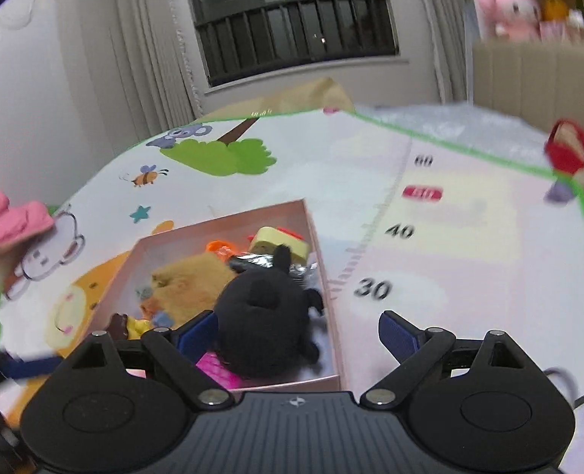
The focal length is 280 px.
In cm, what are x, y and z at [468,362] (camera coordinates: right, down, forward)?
(5.8, 4.1, 7.3)

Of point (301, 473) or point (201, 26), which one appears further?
point (201, 26)

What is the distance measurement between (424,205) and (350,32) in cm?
192.1

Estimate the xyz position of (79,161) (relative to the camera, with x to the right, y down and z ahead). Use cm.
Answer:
(-111.5, -40.3, 113.2)

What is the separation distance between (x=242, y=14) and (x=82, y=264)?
1991 mm

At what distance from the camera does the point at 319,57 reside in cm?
169.8

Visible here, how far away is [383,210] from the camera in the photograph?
352 millimetres

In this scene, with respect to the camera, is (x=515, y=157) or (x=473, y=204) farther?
(x=515, y=157)

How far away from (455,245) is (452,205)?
8.7 centimetres

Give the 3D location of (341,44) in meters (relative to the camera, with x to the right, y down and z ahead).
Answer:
(0.345, -1.389, 1.662)

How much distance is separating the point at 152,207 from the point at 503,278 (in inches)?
21.55

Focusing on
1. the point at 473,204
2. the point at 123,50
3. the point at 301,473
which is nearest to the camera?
the point at 301,473

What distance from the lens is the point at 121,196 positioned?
50.9 centimetres

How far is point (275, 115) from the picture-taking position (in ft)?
2.234

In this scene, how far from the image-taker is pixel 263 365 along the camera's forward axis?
5.94 inches

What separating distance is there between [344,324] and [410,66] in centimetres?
206.9

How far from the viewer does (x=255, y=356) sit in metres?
0.151

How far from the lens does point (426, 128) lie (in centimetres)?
66.6

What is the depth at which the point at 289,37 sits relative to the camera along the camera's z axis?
165.4 centimetres

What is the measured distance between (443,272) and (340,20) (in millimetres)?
2077

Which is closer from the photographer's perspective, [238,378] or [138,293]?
[238,378]

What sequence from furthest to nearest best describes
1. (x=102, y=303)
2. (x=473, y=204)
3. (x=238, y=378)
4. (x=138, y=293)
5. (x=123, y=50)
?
(x=123, y=50), (x=473, y=204), (x=138, y=293), (x=102, y=303), (x=238, y=378)

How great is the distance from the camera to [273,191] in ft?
1.503
